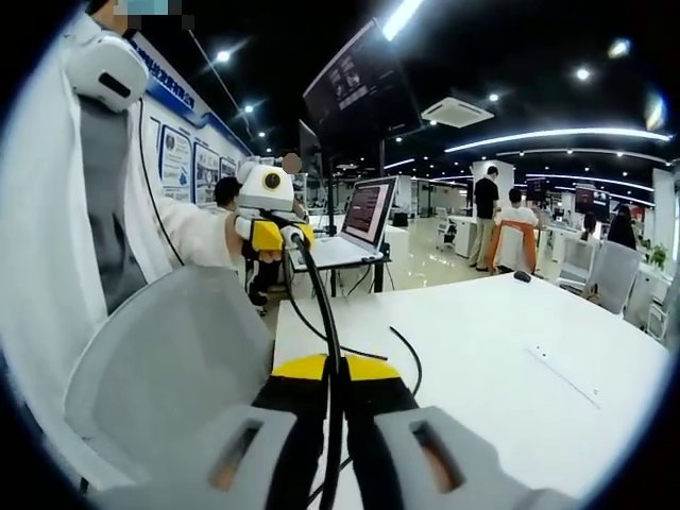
Tell me the distance from the camera to the point at <187, 406>. Answer in mm. Roughly is fine. Spell it out. One hundred eighty-seven millimetres
I need to know which is nearer the camera, the point at <482, 163> or the point at <367, 188>. The point at <367, 188>
From this vantage point, how far off is the point at <449, 225>, in mm? Roughly is fine. Spell it out. Four thousand thirty millimetres
Which object lies further away from the lens, the point at <266, 182> or the point at <220, 158>? The point at <220, 158>
Estimate, in the real 3D scene, the distance from the point at <339, 132> to the point at <367, 188>. Answer in mm. Roughly is fine. Spell it out. Two hundred forty-six millimetres
At what distance from the camera does the point at <339, 132> appear, in mm? Roughly is fine. Spell it out. Seven hundred fifty-eight millimetres
